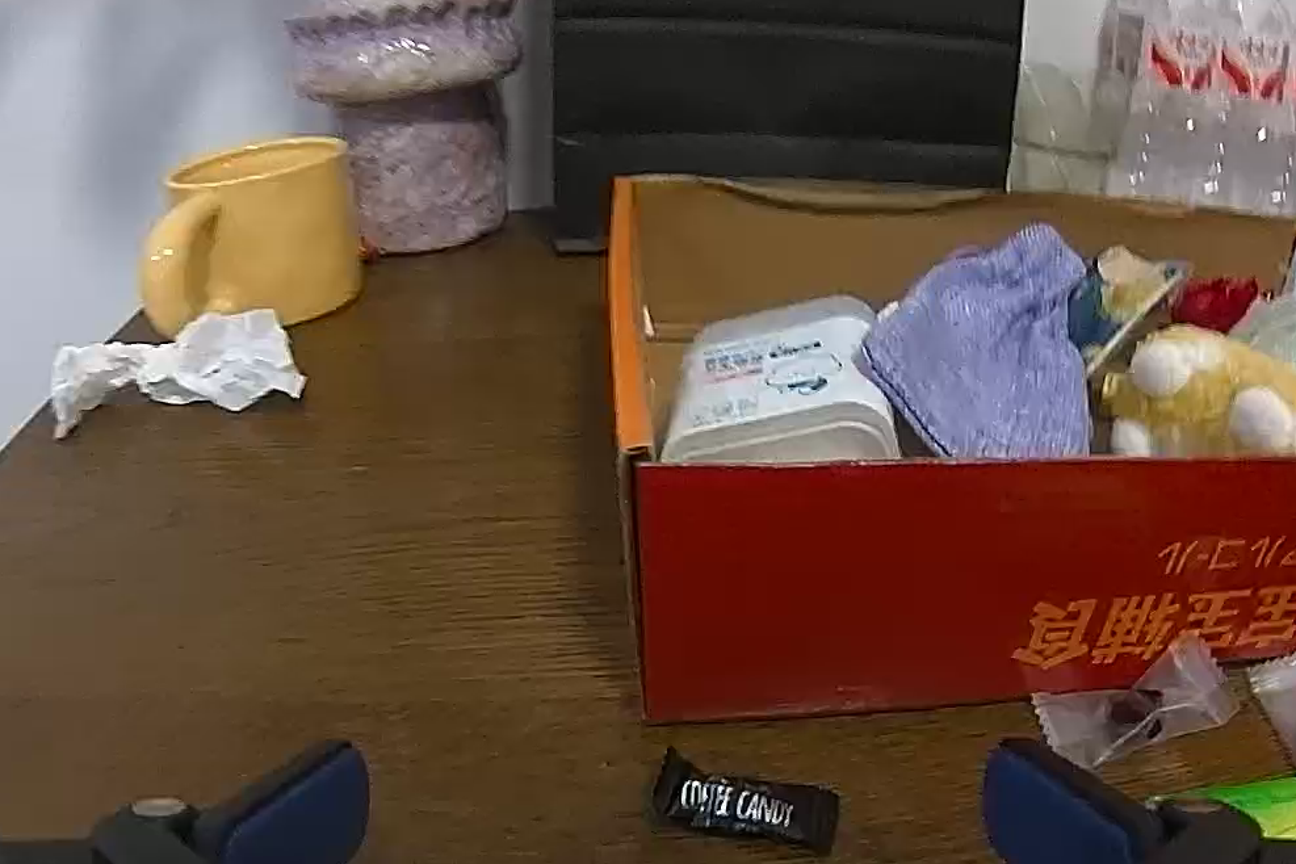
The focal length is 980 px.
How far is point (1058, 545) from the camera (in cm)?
19.9
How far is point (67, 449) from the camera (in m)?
0.343
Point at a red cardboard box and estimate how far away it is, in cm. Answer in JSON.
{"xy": [1077, 573], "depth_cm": 20.4}
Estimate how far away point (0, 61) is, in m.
0.532
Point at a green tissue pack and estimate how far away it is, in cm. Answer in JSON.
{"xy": [1280, 802], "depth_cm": 16.9}
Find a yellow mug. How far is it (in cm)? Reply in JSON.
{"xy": [263, 234], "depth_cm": 41.4}
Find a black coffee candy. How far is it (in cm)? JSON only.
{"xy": [745, 801], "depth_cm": 19.9}
